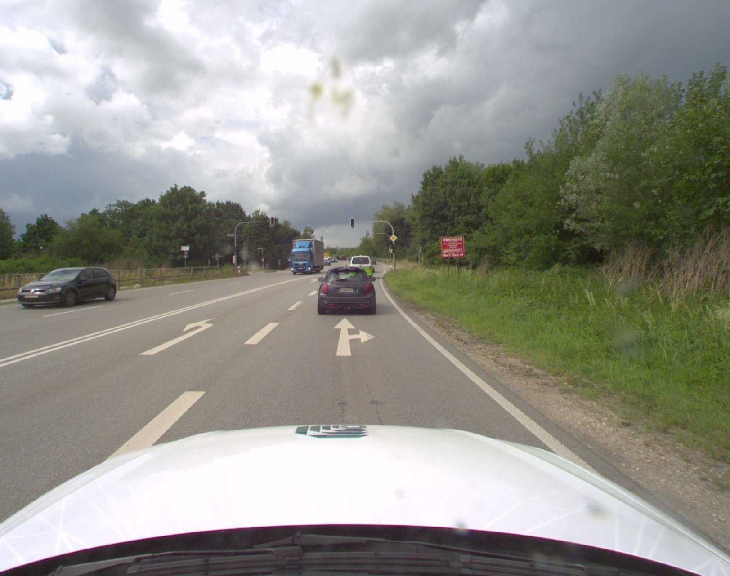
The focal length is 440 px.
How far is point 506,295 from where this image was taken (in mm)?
13504

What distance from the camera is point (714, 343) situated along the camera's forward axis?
20.8ft

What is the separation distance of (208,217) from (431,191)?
24.7 m

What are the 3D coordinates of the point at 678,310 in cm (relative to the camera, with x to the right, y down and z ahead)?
(540, 36, 821)

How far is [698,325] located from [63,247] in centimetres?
4370

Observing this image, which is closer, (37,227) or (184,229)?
(184,229)

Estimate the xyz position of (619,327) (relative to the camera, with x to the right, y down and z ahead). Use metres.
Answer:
(4.17, 0.63, 7.76)

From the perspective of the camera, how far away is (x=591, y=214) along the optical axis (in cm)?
1528

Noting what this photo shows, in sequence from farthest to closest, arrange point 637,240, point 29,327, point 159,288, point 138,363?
point 159,288, point 637,240, point 29,327, point 138,363

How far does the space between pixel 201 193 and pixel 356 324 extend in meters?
44.3

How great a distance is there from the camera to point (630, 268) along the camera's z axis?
42.5 ft

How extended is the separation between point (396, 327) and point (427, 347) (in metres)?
2.41

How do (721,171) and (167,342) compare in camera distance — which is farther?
(721,171)

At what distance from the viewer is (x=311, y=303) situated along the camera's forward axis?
1641 cm

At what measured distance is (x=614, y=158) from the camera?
43.1ft

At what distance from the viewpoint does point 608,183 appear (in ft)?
46.2

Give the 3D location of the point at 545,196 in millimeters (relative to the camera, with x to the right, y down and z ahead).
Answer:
(7402, -3819, 18729)

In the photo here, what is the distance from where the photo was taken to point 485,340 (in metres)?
8.67

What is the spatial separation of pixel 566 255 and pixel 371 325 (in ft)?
42.2

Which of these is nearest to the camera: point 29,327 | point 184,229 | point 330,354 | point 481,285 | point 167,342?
point 330,354

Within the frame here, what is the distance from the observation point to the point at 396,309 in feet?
46.5

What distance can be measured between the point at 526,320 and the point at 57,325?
37.2 feet

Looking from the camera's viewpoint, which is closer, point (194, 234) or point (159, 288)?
point (159, 288)
